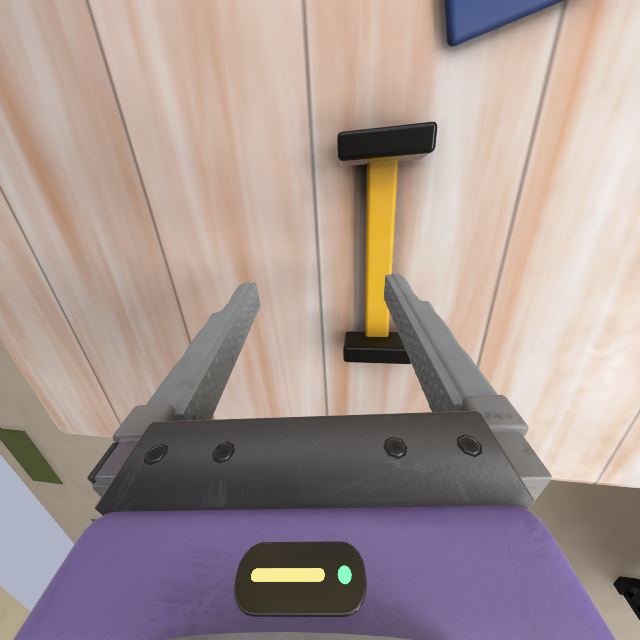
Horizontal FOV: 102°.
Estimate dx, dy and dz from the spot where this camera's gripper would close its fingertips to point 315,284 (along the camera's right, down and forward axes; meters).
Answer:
(-0.004, -0.012, 0.057)

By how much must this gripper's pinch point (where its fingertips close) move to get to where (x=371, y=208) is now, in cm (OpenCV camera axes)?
(3.6, -5.9, 1.5)

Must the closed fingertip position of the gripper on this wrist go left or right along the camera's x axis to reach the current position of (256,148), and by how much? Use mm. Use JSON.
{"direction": "left", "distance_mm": 46}

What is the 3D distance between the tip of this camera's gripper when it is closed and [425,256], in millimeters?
93

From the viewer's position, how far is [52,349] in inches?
12.03

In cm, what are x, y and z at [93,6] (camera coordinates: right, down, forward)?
(-14.5, -20.1, 16.7)

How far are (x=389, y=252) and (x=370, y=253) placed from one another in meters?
0.014

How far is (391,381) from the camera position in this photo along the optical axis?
255 millimetres

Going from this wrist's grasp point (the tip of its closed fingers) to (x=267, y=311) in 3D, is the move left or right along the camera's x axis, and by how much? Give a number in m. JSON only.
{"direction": "left", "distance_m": 0.049}

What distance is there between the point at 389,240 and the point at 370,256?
17 mm

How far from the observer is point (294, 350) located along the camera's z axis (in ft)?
0.840

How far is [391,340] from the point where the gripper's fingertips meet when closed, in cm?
8.5

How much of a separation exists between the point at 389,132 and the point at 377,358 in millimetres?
150

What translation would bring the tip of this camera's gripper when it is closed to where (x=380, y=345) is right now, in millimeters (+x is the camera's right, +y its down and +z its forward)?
(48, 40, 43)

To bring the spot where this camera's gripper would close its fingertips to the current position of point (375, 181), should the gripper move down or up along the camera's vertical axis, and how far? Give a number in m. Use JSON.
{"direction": "up", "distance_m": 0.074}

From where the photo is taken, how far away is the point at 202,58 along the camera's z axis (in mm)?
170

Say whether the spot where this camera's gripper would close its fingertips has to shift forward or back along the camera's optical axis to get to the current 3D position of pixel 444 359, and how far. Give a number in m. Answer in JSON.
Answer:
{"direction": "back", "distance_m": 0.076}

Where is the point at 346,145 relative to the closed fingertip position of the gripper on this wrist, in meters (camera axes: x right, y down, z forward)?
(0.015, -0.083, -0.016)

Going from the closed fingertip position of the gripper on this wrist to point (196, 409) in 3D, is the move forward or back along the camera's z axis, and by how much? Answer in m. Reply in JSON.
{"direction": "back", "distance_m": 0.080}

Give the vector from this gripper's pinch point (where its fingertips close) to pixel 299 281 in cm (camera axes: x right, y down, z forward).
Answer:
(-1.8, -1.4, 5.8)
